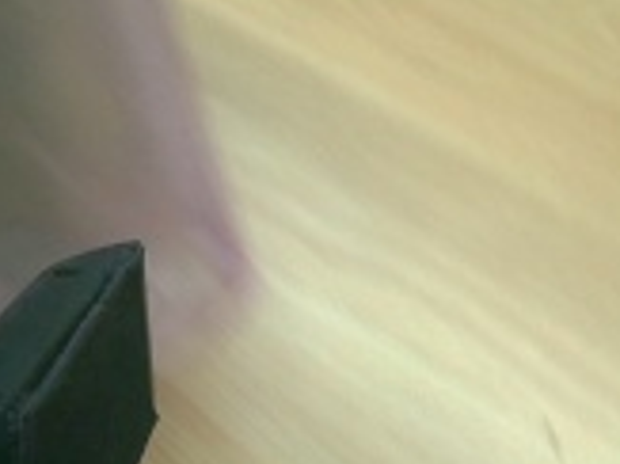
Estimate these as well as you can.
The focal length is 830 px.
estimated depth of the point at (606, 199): 31.0 cm
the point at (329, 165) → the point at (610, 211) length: 10.8 cm
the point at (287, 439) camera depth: 25.3 cm
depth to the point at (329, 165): 31.8 cm
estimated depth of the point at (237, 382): 26.3 cm
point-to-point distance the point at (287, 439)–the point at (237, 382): 2.5 cm
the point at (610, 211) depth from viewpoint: 30.7 cm
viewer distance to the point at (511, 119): 33.4 cm
